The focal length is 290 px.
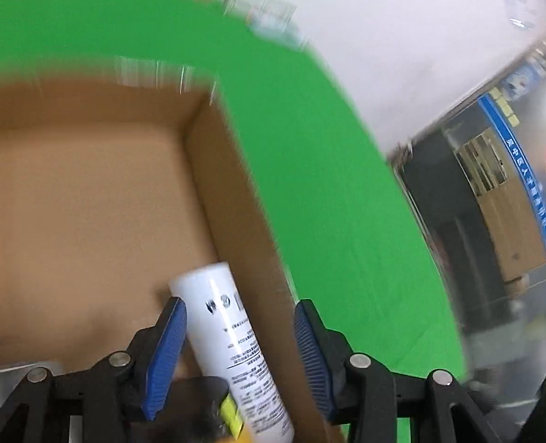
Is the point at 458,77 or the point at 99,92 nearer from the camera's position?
the point at 99,92

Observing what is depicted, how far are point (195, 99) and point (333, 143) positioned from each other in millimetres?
286

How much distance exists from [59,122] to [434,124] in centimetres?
231.0

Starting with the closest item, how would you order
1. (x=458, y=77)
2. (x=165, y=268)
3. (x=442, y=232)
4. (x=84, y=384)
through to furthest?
1. (x=84, y=384)
2. (x=165, y=268)
3. (x=458, y=77)
4. (x=442, y=232)

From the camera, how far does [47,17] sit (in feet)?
0.786

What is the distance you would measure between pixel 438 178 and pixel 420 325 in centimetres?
195.6

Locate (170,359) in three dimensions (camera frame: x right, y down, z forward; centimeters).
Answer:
(-3.2, 4.5, 8.2)

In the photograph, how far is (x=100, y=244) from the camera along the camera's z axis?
186 millimetres

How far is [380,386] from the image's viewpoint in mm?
64

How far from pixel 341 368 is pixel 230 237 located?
163 millimetres

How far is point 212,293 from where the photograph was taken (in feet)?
0.576

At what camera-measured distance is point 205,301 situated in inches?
6.80

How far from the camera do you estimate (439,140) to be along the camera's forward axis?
6.229 ft

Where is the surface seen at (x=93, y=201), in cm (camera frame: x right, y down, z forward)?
(-14.0, -1.6, 19.5)

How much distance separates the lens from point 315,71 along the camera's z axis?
600 mm

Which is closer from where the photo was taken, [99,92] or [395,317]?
[99,92]

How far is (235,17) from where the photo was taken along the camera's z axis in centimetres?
52.2

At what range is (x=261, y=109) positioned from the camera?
393mm

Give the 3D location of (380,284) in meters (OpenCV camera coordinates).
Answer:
(0.150, 0.085, 0.374)

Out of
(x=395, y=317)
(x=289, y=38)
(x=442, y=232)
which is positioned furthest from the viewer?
(x=442, y=232)

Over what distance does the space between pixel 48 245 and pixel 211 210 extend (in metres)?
0.137

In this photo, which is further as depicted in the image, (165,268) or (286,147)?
(286,147)

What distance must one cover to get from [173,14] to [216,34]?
9.1 cm
